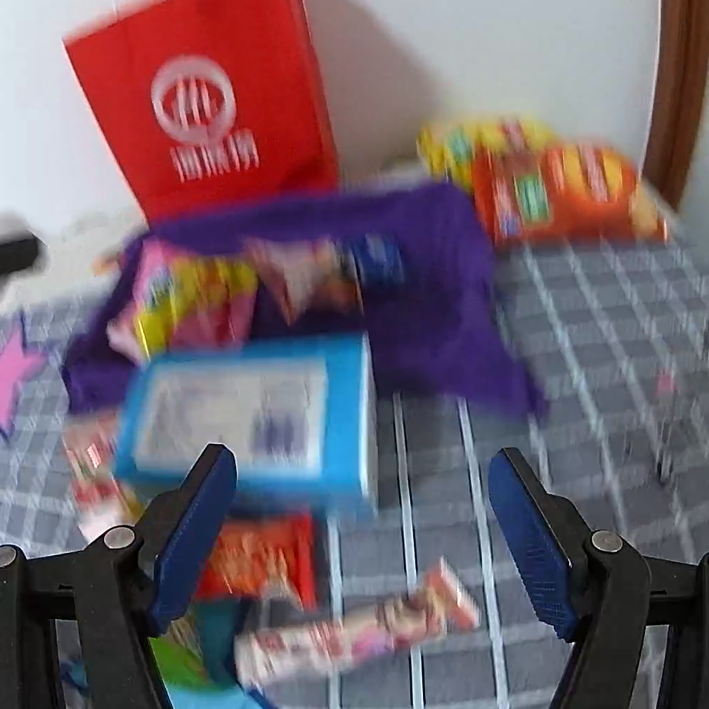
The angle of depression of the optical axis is 50 degrees.
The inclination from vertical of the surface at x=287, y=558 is 70 degrees.
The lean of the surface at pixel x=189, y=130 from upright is 3 degrees.
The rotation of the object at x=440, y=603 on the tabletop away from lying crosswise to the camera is 23 degrees.
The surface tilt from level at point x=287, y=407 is 3 degrees.
